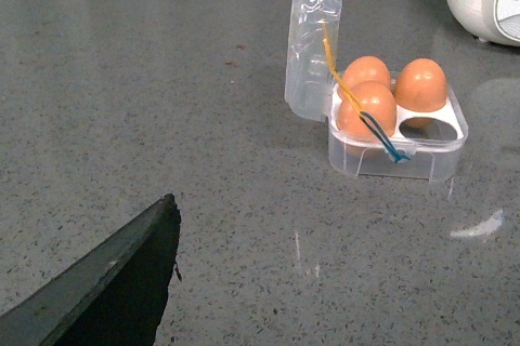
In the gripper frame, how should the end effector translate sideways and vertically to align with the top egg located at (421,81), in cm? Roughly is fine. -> Move 7 cm right and 7 cm down.
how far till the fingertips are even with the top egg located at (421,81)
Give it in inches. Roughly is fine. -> About 9 in.
